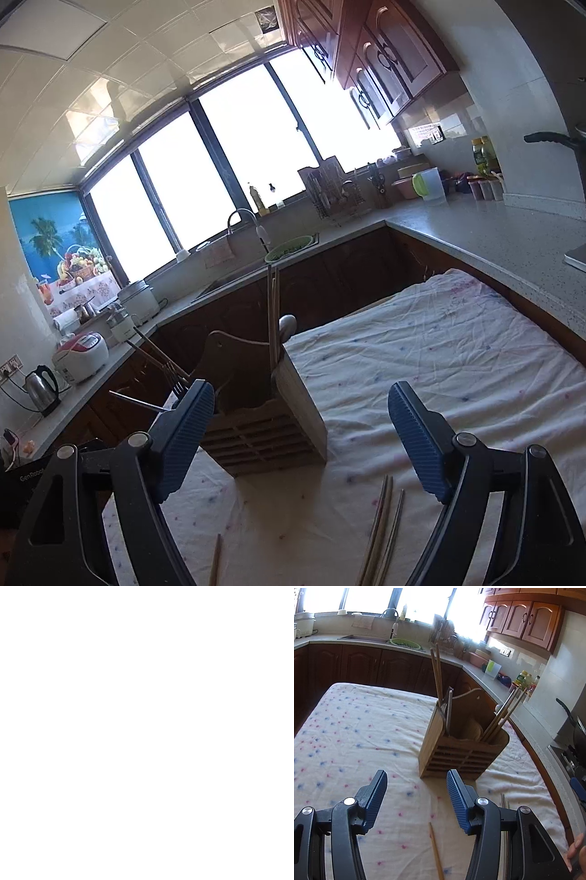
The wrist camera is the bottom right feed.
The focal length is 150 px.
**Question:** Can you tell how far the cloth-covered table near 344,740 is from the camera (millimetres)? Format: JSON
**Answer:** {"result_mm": 286}

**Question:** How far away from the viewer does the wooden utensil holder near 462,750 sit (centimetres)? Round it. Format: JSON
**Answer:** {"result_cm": 26}

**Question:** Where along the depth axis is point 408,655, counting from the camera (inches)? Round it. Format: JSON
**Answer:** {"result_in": 44}

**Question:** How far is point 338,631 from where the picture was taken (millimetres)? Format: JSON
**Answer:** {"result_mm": 1144}

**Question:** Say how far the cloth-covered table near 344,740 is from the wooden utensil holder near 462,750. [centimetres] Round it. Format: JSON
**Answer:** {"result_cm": 25}

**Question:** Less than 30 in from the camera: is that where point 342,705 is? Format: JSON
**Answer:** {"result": true}

